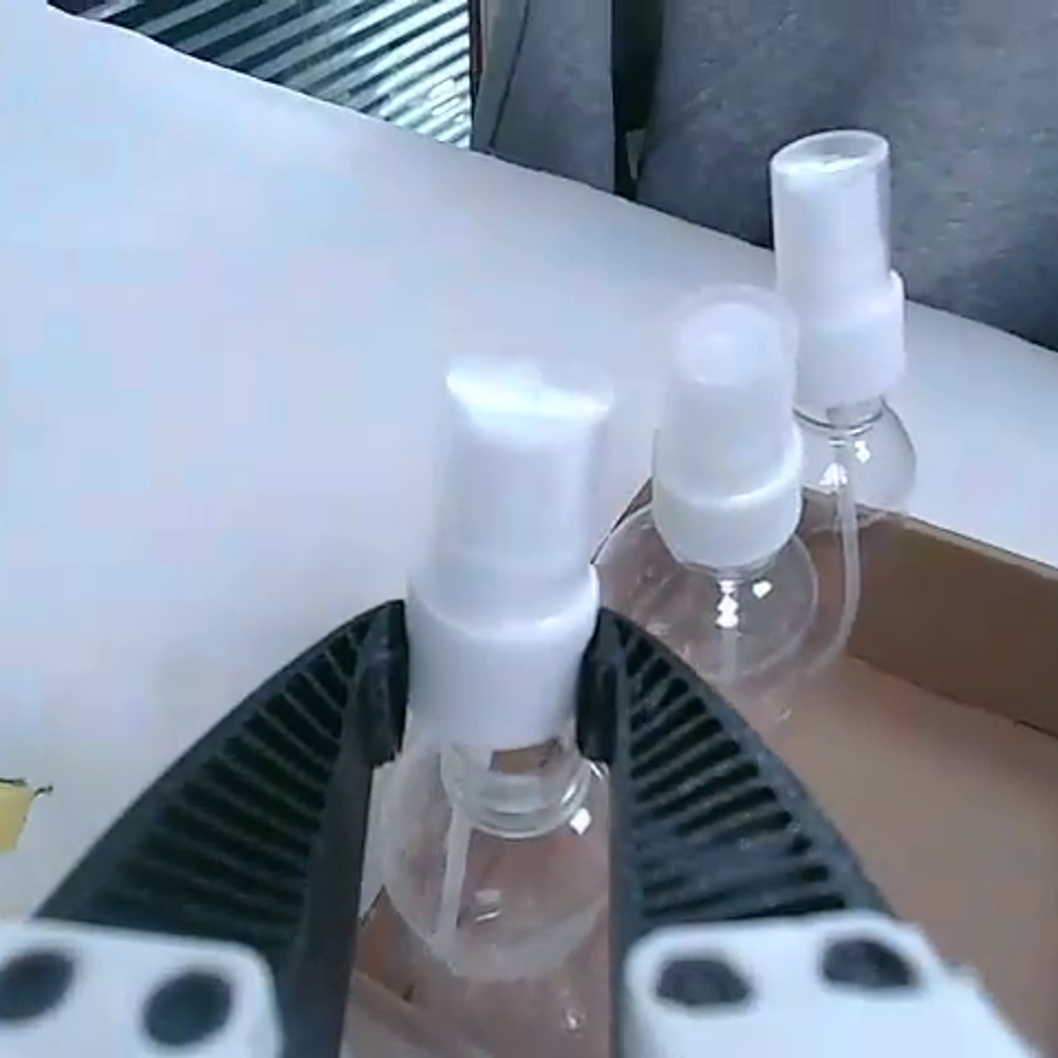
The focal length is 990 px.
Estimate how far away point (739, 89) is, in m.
0.419
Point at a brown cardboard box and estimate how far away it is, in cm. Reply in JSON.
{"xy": [1003, 748], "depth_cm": 26.3}
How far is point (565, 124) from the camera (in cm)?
47.8
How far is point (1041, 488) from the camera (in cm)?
34.9
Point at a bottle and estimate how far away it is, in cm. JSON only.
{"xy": [494, 814], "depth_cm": 15.1}
